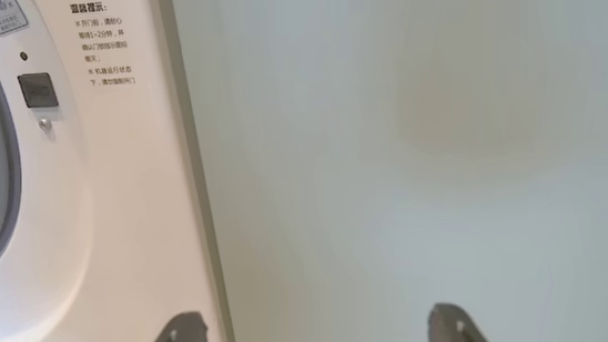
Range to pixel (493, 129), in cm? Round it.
32 cm

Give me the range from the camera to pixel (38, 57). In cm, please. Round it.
37 cm

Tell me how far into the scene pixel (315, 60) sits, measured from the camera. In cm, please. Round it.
32 cm

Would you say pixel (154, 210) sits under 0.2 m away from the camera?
nope

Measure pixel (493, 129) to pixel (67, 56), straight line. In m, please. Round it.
0.26 m

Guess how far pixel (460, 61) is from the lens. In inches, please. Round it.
12 in

